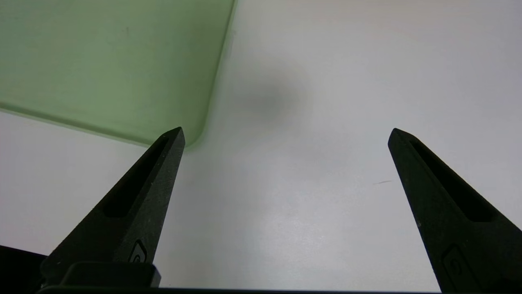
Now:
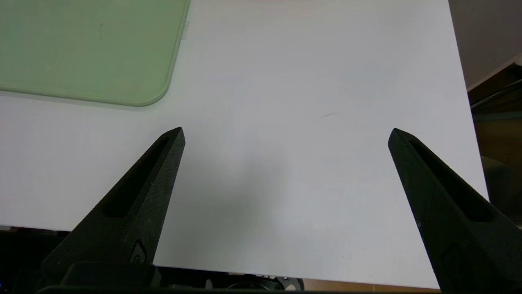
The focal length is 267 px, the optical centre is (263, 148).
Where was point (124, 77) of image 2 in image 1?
[156, 110]
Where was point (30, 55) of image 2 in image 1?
[53, 72]
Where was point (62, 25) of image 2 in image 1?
[83, 30]
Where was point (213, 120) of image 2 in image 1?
[250, 173]
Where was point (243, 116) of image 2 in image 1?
[284, 171]
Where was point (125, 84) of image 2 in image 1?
[157, 119]
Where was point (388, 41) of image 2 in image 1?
[484, 83]
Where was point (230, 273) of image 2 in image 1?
out of view
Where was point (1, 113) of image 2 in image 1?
[34, 142]
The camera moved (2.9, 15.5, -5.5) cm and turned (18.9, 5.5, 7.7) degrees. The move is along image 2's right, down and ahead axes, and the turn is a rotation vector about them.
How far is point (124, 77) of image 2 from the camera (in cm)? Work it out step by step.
Same point in image 1: (156, 110)
Lens distortion: small
Without the rotation = (156, 110) rotated by (-18.9, -5.5, -7.7) degrees = (124, 217)
Parallax in y = 217 − 77 = 140 px
Pixels from centre = 217 − 148 = 69 px
Depth = (focal length × move down − pixels from centre × move ahead) / parallax = (267 × 15.5 − 69 × (-5.5)) / 140 = (4138.5 − (-379.5)) / 140 = 4518 / 140 = 32.3 cm
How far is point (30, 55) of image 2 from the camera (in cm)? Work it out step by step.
Same point in image 1: (53, 72)
Lens distortion: small
Without the rotation = (53, 72) rotated by (-18.9, -5.5, -7.7) degrees = (10, 191)
Parallax in y = 191 − 55 = 136 px
Pixels from centre = 191 − 148 = 43 px
Depth = (focal length × move down − pixels from centre × move ahead) / parallax = (267 × 15.5 − 43 × (-5.5)) / 136 = (4138.5 − (-236.5)) / 136 = 4375 / 136 = 32.2 cm
